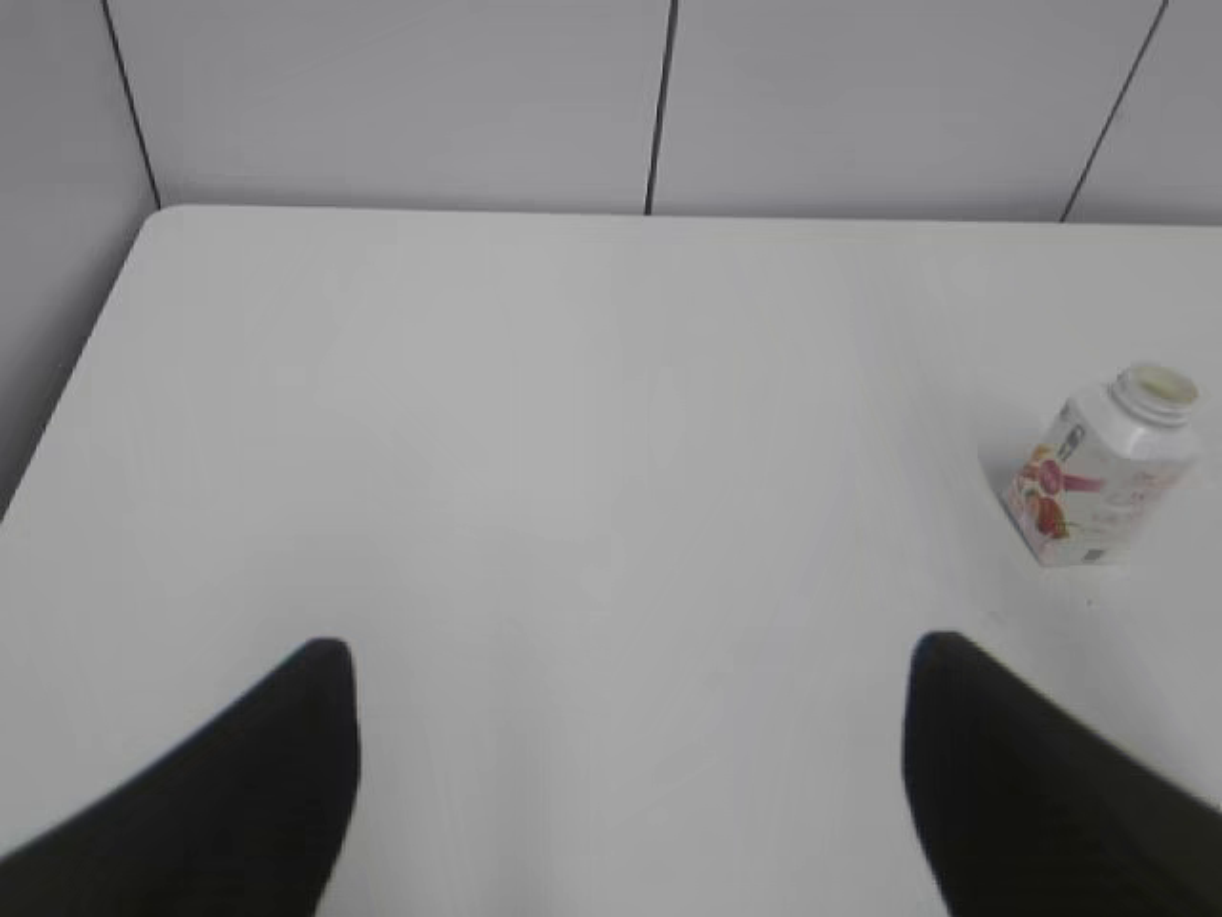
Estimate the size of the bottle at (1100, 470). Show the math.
Actual size ≈ 12.5 cm
Edges: (1037, 557), (1174, 371)
Apparent size = sqrt((1174 - 1037)^2 + (557 - 371)^2) = 231 px
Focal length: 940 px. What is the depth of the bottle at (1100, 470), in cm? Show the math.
Depth = focal length * actual size / apparent size = 940 * 12.5 / 231 = 50.9 cm
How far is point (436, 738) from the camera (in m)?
0.44
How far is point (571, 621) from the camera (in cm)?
48.9
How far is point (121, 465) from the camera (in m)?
0.54
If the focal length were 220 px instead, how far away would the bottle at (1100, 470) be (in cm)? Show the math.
Depth = focal length * actual size / apparent size = 220 * 12.5 / 231 = 11.9 cm
